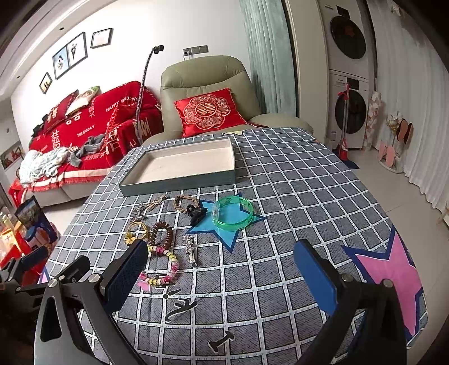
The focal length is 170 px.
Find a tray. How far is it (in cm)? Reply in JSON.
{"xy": [203, 164], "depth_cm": 46.9}
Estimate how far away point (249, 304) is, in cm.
17.5
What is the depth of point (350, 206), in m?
0.267
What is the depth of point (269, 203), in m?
0.315
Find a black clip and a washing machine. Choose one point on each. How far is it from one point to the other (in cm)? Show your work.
Black clip: at (195, 213), depth ≈ 30.2 cm
Washing machine: at (336, 112), depth ≈ 128.7 cm
Offset in the image plane ≈ 144.8 cm
Depth offset = 128.7 - 30.2 = 98.5 cm
Distance = √(offset in the image plane² + depth offset²) = √(144.8² + 98.5²) = 175.1 cm
